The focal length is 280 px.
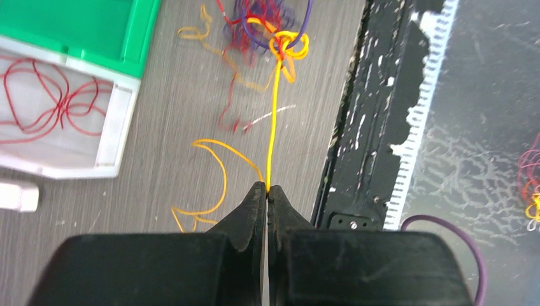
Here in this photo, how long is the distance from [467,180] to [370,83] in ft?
0.756

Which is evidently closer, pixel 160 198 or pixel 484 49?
pixel 160 198

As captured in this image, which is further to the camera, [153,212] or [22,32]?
[153,212]

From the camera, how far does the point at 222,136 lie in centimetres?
37.2

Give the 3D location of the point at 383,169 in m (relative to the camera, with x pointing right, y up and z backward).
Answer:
(0.172, -0.023, -0.414)

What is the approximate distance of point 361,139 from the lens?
404 millimetres

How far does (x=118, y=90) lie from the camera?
0.304m

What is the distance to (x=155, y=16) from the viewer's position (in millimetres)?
311

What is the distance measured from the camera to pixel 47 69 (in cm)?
32.5

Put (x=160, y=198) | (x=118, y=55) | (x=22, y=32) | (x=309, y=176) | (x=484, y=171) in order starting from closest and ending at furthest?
1. (x=22, y=32)
2. (x=118, y=55)
3. (x=160, y=198)
4. (x=309, y=176)
5. (x=484, y=171)

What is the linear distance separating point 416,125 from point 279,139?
0.209 metres

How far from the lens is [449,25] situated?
0.397 m

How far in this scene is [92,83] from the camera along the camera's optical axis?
1.100ft

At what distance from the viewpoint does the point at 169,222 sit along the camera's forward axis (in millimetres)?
378

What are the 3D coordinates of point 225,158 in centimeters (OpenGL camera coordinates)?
(-6.0, -0.5, -37.8)

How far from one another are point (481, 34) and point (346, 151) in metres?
0.268

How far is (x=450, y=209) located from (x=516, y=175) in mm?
129
